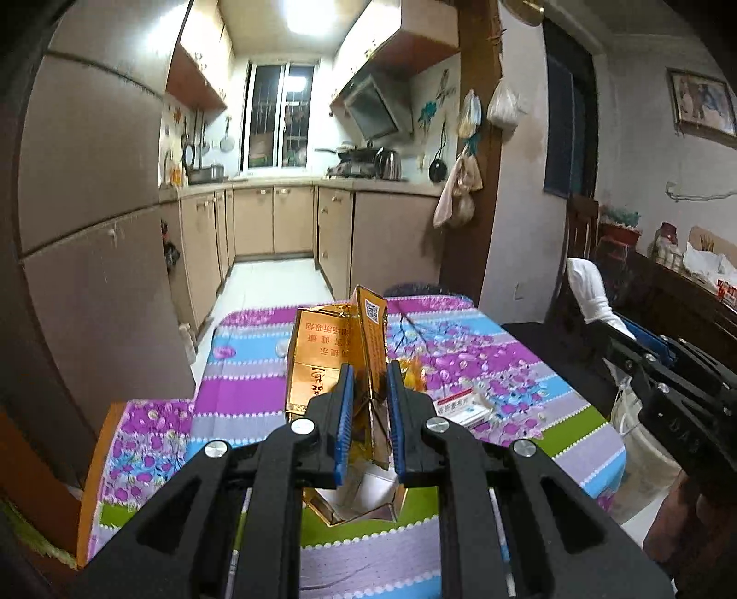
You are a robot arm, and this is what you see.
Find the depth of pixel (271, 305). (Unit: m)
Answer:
Estimated at 1.81 m.
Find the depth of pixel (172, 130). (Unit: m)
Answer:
Estimated at 1.67 m.
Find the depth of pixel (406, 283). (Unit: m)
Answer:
Estimated at 1.48 m.
